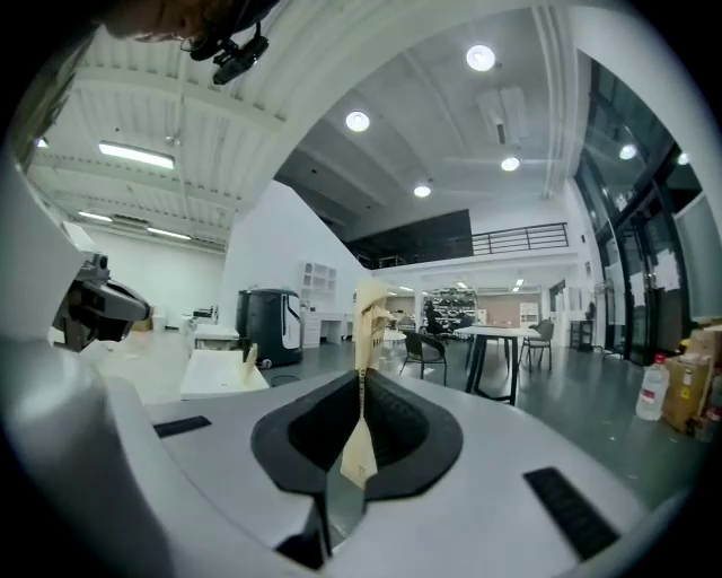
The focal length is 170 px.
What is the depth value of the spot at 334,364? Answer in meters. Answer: 2.570 meters
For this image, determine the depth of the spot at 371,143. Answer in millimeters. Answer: 4756 millimeters
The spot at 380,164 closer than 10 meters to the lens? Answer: yes
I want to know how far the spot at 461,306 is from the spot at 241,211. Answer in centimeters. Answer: 655.7 centimeters
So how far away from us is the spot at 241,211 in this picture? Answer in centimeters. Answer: 227.2 centimeters
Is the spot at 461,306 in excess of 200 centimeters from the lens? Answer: yes
